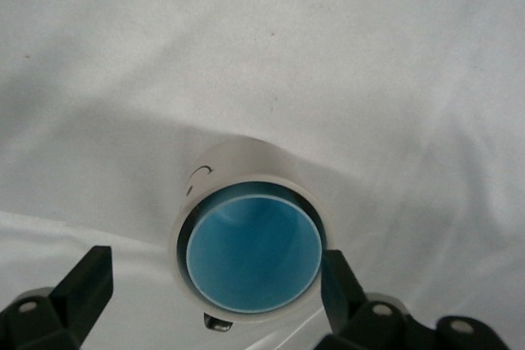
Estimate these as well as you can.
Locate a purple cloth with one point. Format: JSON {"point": null}
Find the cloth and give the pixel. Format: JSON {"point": [238, 10]}
